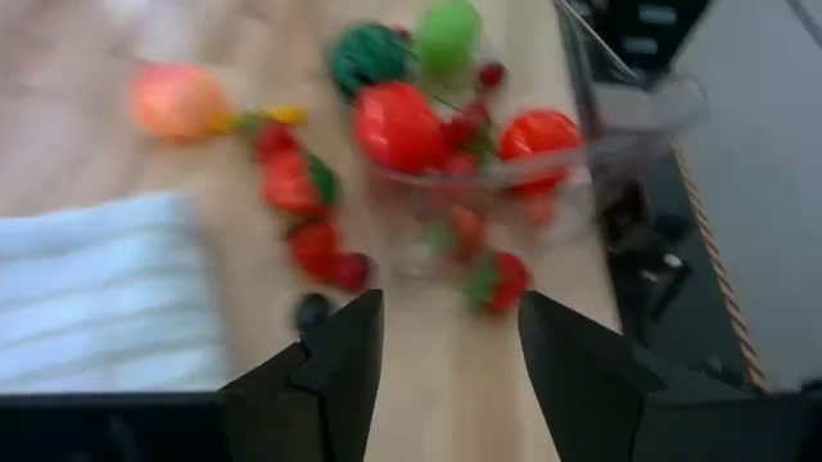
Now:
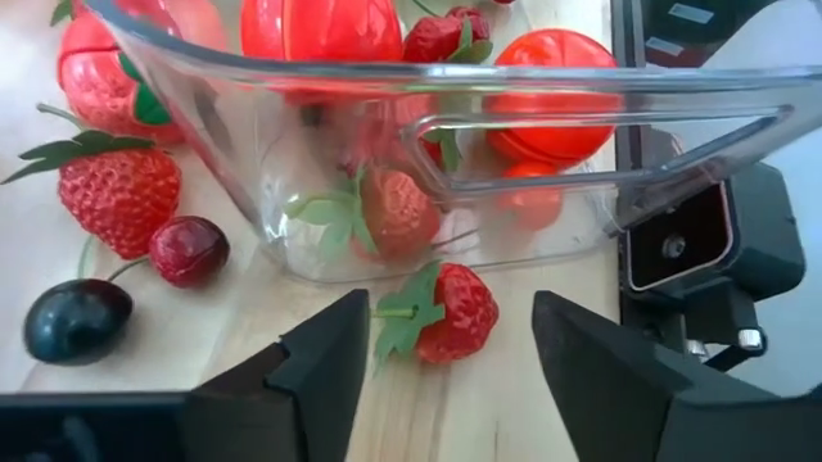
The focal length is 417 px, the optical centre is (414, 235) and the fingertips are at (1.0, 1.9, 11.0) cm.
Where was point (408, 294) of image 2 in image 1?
[479, 272]
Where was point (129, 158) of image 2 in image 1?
[316, 229]
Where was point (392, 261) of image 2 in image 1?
[462, 259]
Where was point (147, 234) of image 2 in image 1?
[328, 268]
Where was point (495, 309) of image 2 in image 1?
[532, 271]
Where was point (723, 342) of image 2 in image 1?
[661, 266]
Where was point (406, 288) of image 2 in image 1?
[477, 270]
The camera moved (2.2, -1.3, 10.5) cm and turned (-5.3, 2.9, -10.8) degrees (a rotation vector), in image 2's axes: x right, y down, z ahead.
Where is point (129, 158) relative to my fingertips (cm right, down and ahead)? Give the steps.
Match in image 1: (316, 229)
Lens distortion: small
With the camera's turn undone = (316, 229) rotated by (5.3, -2.9, 10.8) degrees = (299, 169)
Parallax in x = 299 - 129 = 170 px
Pixels from centre = 299 - 414 = -115 px
Depth = (focal length × move right - pixels from centre × move ahead) / parallax = (417 × 2.2 - (-115) × 10.5) / 170 = (917.4 - (-1207.5)) / 170 = 2124.9 / 170 = 12.5 cm
Right of the camera ≈ -8.7 cm
Down from the camera ≈ -2.3 cm
Offset = (right, down, depth) - fingertips = (-8.7, -2.3, 12.5) - (1.0, 1.9, 11.0) = (-9.7, -4.2, 1.5) cm
Would closing now pinch that exact spot? no
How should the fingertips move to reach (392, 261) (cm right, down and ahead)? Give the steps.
Match in image 1: (462, 259)
Lens distortion: small
With the camera's turn undone = (462, 259) rotated by (5.3, -2.9, 10.8) degrees = (439, 227)
Parallax in x = 439 - 392 = 47 px
Pixels from centre = 439 - 414 = 25 px
Depth = (focal length × move right - pixels from centre × move ahead) / parallax = (417 × 2.2 - 25 × 10.5) / 47 = (917.4 - 262.5) / 47 = 654.9 / 47 = 13.9 cm
Right of the camera = (x - centre x) × depth / focal length = (392 - 414) × 13.9 / 417 = -0.7 cm
Down from the camera = (y - centre y) × depth / focal length = (261 - 235) × 13.9 / 417 = 0.9 cm
Offset = (right, down, depth) - fingertips = (-0.7, 0.9, 13.9) - (1.0, 1.9, 11.0) = (-1.7, -1.0, 2.9) cm
Would closing now pinch that exact spot? no
